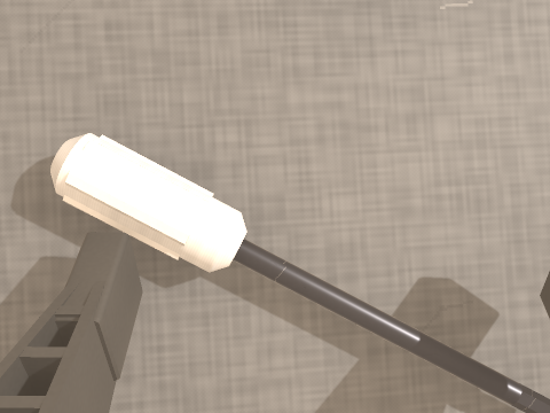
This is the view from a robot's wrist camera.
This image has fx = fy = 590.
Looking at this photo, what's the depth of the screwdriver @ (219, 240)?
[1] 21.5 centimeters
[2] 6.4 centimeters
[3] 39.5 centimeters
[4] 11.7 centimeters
[4]
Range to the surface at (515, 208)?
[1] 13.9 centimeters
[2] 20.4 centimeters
[1]
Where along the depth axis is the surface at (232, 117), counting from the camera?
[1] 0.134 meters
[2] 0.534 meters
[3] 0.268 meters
[1]
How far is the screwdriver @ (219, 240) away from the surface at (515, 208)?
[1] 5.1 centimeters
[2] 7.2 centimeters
[2]
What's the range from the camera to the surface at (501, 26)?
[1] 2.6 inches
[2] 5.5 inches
[2]
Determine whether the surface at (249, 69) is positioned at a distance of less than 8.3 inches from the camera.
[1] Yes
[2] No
[1]
